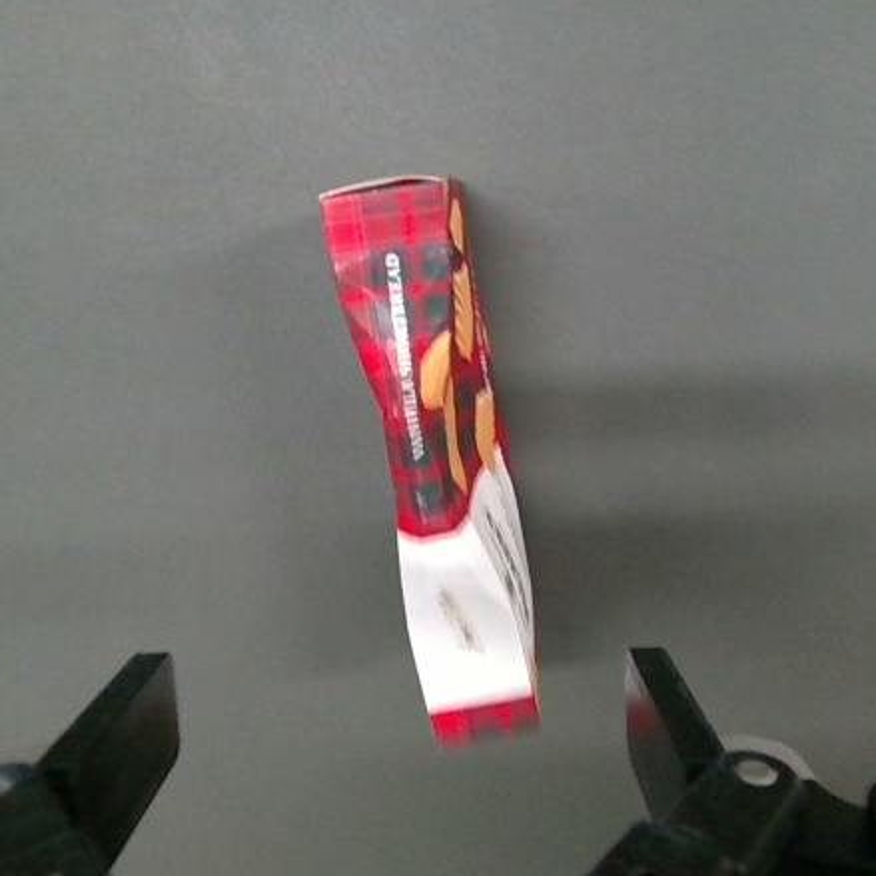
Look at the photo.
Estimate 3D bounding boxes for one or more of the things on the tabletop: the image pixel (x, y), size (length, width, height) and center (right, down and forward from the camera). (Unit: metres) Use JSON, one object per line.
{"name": "red plaid cookie box", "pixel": [400, 254], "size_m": [0.204, 0.046, 0.108], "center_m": [0.004, 0.002, 0.317]}

